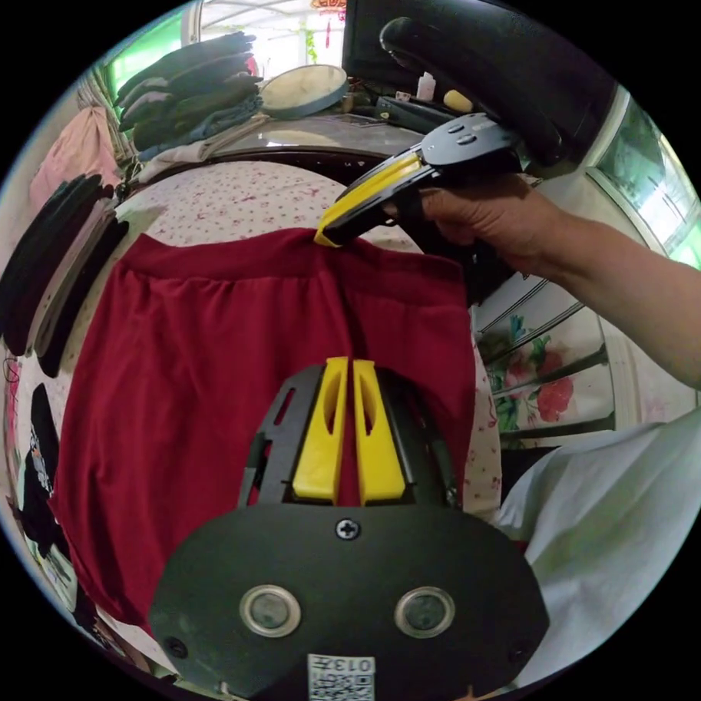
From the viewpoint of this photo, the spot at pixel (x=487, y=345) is 93.8cm away.
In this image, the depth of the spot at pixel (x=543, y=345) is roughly 55.8cm.
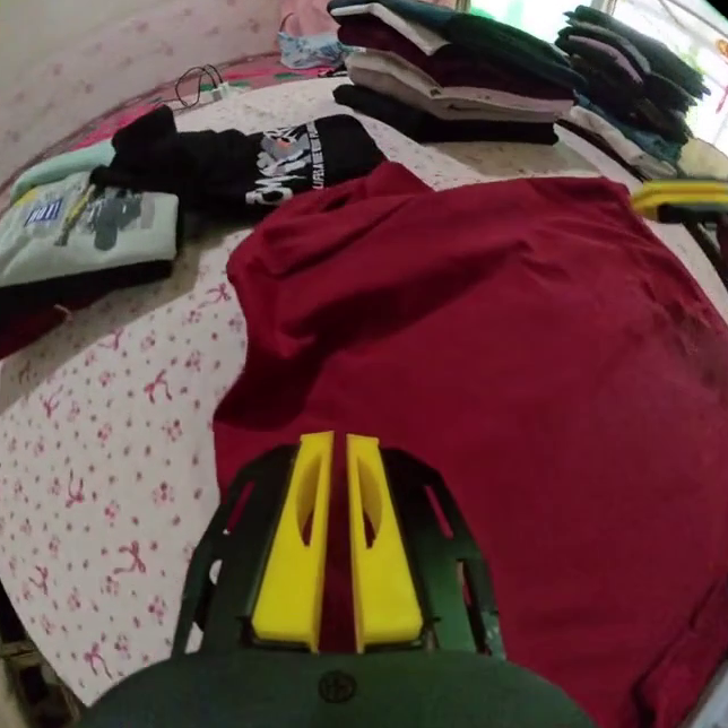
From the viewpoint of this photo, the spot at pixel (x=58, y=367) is 25.5cm away.
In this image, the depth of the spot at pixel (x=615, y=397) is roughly 25.0cm.
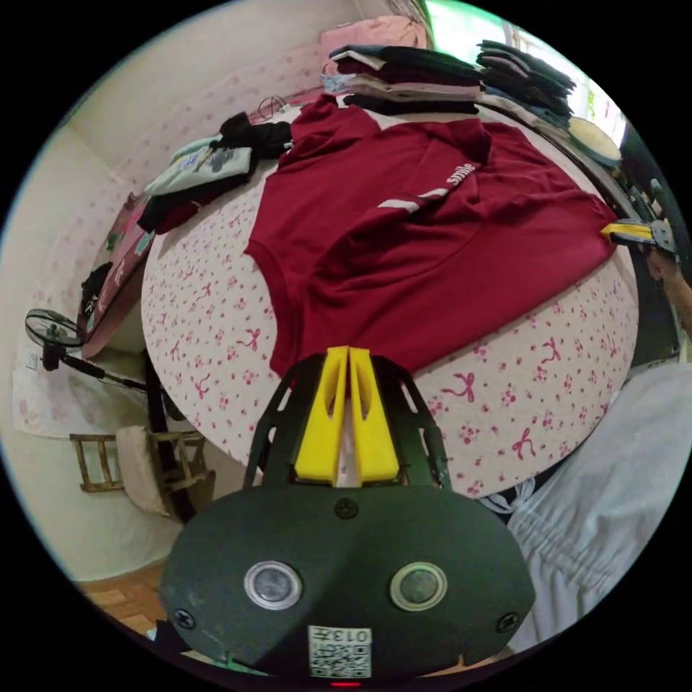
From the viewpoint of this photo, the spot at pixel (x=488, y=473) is 14.8cm away.
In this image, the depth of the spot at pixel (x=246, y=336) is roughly 22.8cm.
